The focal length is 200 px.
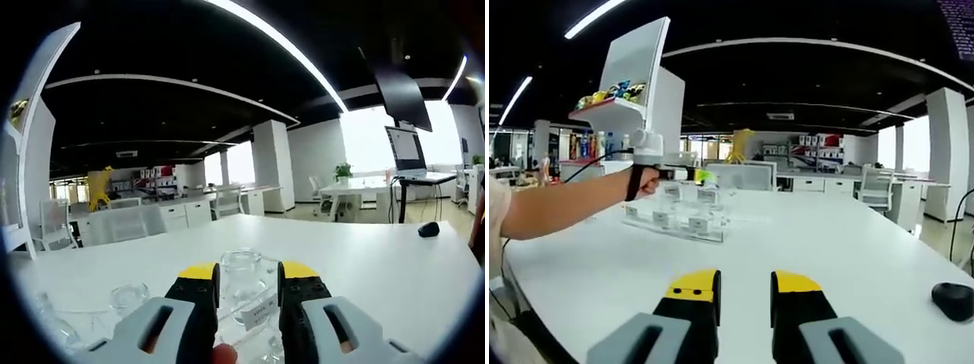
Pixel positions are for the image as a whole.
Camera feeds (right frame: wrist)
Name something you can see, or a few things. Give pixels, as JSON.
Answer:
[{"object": "black mouse", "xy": [954, 300]}, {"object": "clear reagent rack", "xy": [679, 212]}]

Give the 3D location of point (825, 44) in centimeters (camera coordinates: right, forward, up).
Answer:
(132.1, 213.8, 199.3)

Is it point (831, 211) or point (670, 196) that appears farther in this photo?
point (831, 211)

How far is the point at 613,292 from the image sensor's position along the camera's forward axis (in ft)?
0.753

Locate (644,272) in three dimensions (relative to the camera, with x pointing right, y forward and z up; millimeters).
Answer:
(-155, 303, -159)

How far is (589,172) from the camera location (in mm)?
1006

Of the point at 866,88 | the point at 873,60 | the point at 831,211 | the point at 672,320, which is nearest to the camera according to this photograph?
the point at 672,320

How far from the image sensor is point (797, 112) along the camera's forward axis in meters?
5.172

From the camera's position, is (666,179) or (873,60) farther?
(873,60)

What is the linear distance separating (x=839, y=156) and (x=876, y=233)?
522.0 cm

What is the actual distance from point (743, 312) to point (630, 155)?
4.260 feet

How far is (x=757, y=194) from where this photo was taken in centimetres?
112.7

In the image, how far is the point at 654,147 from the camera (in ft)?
1.335

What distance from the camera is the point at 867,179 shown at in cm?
206.9

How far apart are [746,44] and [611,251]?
3287 millimetres

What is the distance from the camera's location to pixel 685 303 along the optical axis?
0.077 m

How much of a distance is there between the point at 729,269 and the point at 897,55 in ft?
11.456

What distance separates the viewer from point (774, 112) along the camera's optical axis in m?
4.933
